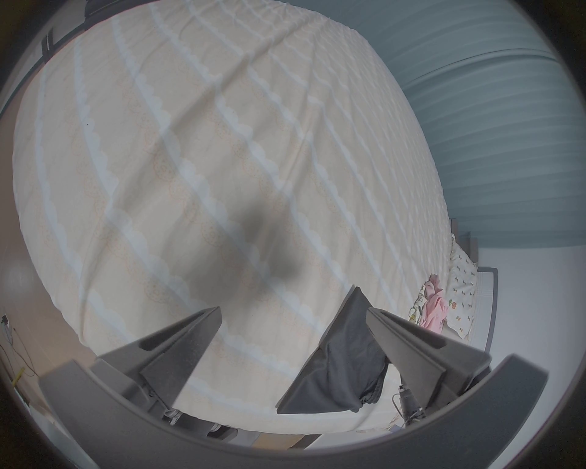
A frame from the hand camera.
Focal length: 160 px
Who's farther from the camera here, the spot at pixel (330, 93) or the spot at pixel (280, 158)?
spot at pixel (330, 93)
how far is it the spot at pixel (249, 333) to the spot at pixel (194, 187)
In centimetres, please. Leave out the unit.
16.2
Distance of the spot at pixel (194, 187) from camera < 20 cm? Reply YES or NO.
YES.
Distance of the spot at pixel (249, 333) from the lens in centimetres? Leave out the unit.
15.5
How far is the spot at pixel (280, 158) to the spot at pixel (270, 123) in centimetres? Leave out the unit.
5.0
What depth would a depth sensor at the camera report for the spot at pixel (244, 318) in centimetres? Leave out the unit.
15.3
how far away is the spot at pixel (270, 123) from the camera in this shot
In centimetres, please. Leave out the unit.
17.2
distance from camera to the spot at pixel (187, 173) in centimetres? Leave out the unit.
12.6
